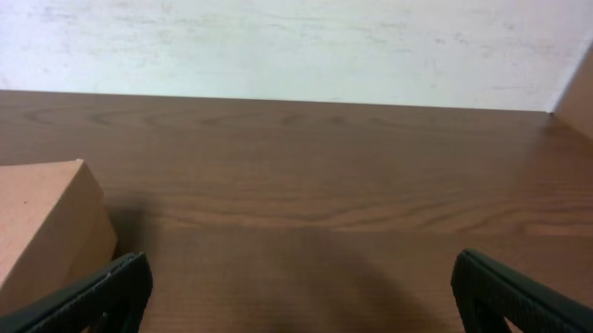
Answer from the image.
Q: Measured only along the gripper's pointing direction, how far away from the fingertips is the box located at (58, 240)?
A: 9.2 cm
Q: How far laterally do the gripper fingers have to travel to be aligned with the box?
A: 16.2 cm to the left
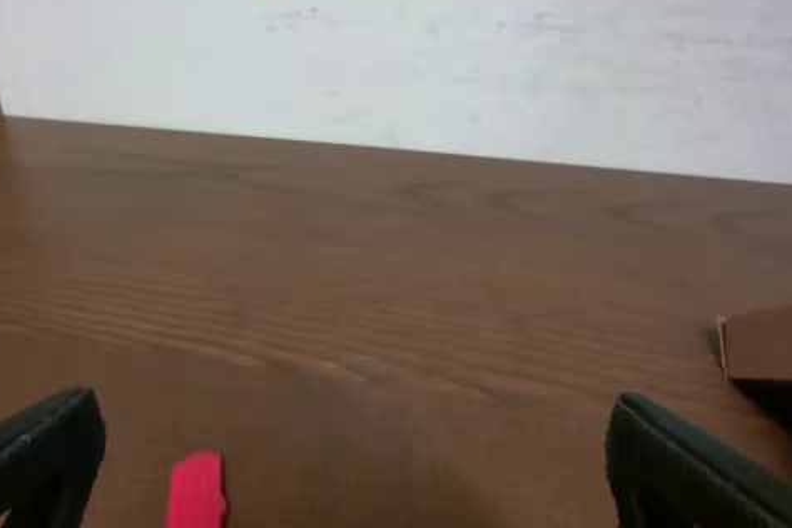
Q: Measured only along the gripper's pointing direction, how far away from the fingertips is the red strip located at (196, 497)?
A: 9.9 cm
Q: How far laterally do the gripper fingers have to travel to be aligned with the red strip located at (196, 497)?
A: 7.1 cm to the left
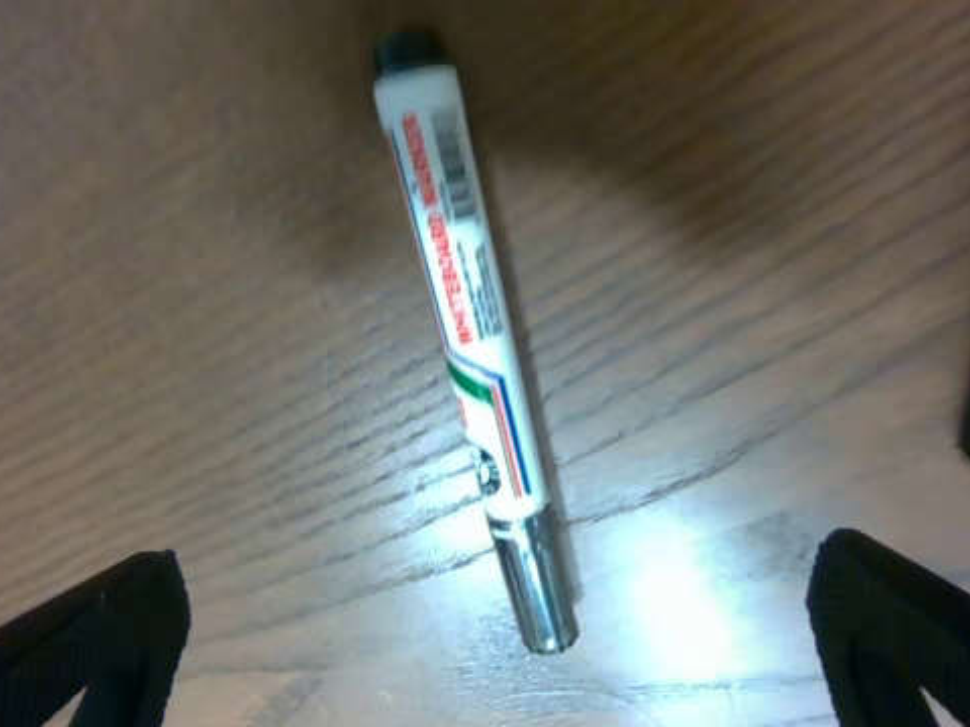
Q: Measured only along the gripper's pointing direction, how far away from the fingertips is the white marker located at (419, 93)?
A: 5.5 cm
Q: How far laterally do the gripper fingers have to travel to be aligned with the white marker?
A: 1.2 cm to the left
